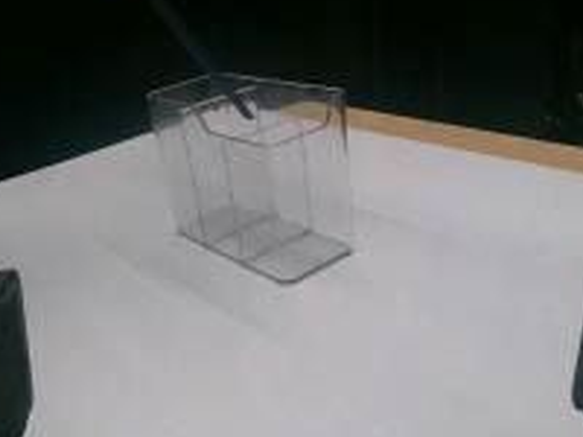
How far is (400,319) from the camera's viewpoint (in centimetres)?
33.1

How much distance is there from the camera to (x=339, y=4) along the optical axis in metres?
1.540

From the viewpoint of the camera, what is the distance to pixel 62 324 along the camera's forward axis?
0.358m

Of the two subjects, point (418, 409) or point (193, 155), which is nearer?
point (418, 409)

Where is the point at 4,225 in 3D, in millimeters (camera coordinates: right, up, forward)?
(-233, -6, 498)

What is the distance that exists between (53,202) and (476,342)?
379 mm

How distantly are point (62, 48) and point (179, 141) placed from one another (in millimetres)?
776

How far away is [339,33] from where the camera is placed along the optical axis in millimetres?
1562

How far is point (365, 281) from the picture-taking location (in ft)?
1.207

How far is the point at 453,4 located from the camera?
1.611 m

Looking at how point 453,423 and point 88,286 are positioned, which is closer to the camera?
point 453,423

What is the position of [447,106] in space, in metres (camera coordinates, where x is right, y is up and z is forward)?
(0.403, 0.292, 1.717)

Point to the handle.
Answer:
[173, 18]

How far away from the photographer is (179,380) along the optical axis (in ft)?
0.990

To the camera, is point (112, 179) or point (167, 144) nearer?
point (167, 144)

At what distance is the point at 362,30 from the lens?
1.592 metres

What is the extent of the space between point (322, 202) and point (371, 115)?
370mm

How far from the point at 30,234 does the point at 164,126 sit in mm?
156
